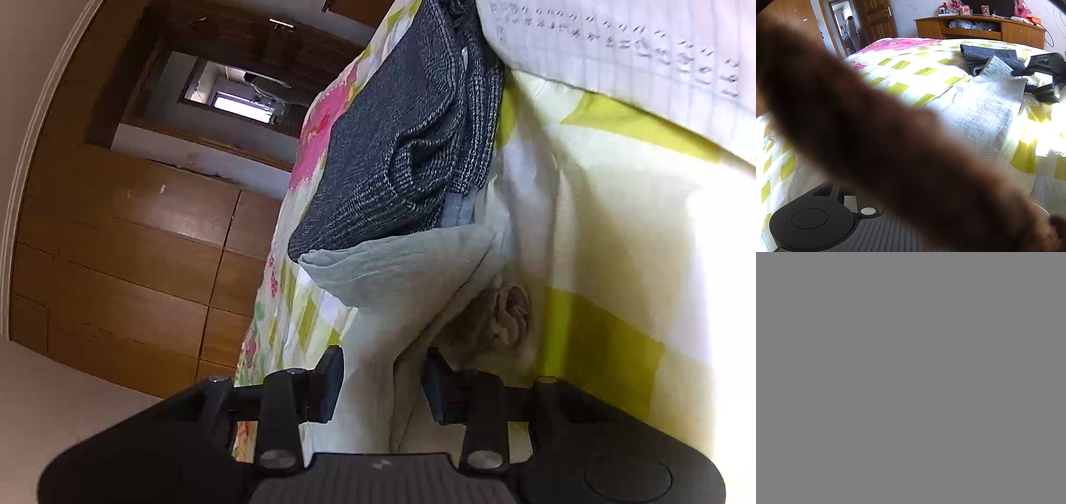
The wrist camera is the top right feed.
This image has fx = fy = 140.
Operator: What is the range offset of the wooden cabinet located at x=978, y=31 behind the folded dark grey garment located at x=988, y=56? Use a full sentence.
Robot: The depth of the wooden cabinet located at x=978, y=31 exceeds that of the folded dark grey garment located at x=988, y=56 by 597 mm.
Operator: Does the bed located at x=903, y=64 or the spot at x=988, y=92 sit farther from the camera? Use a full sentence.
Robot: Between the spot at x=988, y=92 and the bed located at x=903, y=64, the one that lies farther from the camera is the bed located at x=903, y=64.
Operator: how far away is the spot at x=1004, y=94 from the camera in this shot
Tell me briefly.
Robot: The depth of the spot at x=1004, y=94 is 263 mm.
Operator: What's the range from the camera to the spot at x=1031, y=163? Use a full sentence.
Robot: Along the camera's viewing axis, the spot at x=1031, y=163 is 146 mm out.
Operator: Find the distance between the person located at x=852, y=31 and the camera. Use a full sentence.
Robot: The estimated depth of the person located at x=852, y=31 from the camera is 3646 mm.
